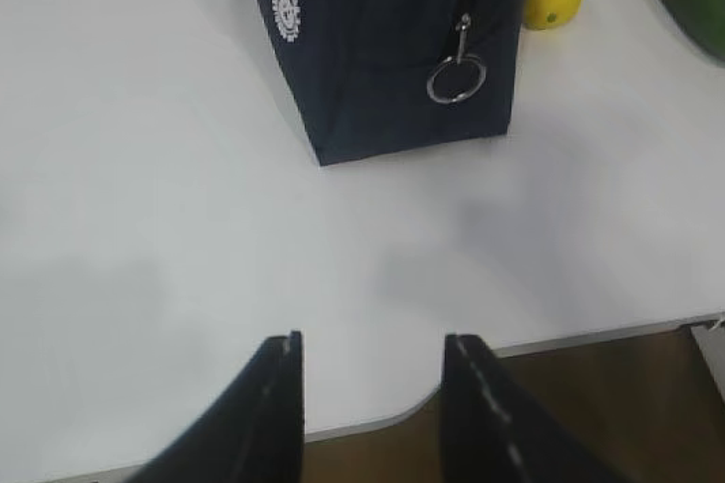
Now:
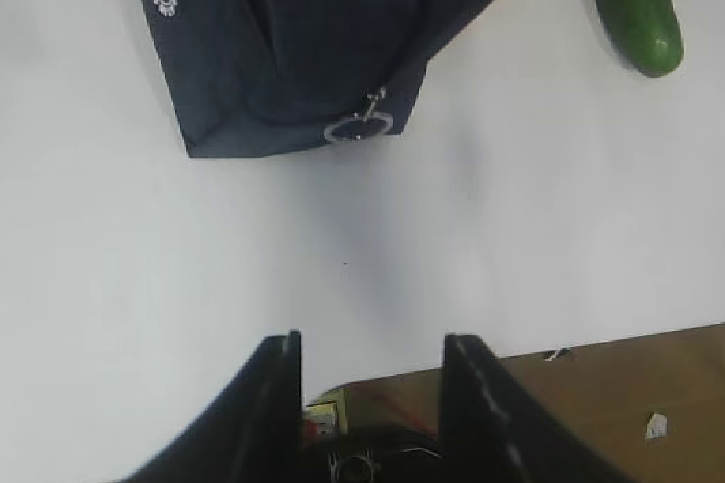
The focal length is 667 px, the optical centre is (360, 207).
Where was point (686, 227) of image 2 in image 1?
out of view
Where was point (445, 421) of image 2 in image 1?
on the gripper
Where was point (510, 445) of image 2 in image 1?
on the gripper
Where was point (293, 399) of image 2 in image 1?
on the gripper
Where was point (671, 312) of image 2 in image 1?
out of view
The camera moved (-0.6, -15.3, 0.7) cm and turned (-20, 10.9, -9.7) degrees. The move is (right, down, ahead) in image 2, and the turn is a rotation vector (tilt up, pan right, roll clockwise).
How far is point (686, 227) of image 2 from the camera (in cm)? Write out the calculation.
In image 1: out of view, so can't triangulate
Estimated depth: about 46.4 cm
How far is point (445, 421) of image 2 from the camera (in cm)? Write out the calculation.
In image 1: it moves with the camera, so can't triangulate
Estimated depth: about 11.3 cm
